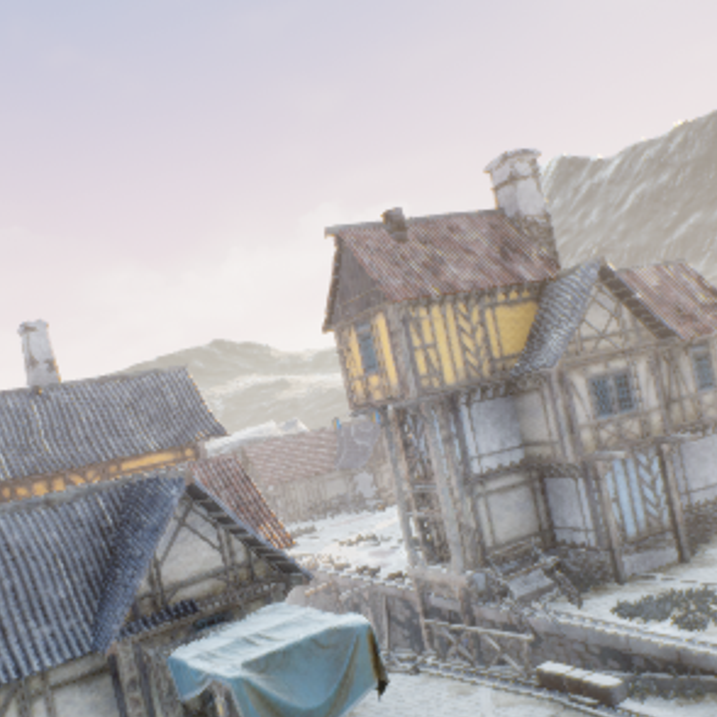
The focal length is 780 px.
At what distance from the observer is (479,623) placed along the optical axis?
25323 mm

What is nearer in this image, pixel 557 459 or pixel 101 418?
pixel 557 459

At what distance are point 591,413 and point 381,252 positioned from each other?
8404 mm

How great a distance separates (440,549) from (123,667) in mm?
14860

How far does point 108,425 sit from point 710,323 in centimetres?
2161

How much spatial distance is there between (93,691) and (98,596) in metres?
1.90

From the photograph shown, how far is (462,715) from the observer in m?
16.5

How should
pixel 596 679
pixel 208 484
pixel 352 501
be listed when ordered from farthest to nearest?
1. pixel 352 501
2. pixel 208 484
3. pixel 596 679

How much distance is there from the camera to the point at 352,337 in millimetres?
26944

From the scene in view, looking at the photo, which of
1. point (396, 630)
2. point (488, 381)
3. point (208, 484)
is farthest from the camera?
point (396, 630)

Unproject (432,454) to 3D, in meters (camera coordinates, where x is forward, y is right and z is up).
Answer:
(25.42, 2.31, -3.25)

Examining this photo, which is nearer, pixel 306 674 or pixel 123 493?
pixel 306 674

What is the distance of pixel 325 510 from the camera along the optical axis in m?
52.7

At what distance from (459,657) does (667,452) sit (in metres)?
9.65

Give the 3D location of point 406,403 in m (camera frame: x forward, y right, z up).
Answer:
(25.11, 1.42, -1.57)

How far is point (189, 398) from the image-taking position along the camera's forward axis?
29445 millimetres

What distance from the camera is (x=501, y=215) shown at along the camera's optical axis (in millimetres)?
29641

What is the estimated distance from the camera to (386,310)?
81.5 feet

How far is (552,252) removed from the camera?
96.8 feet

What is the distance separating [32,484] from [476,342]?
49.6 feet

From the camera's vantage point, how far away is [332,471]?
55554mm

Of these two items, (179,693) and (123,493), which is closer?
(179,693)

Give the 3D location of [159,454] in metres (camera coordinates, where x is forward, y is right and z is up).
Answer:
(27.16, -7.17, -3.54)
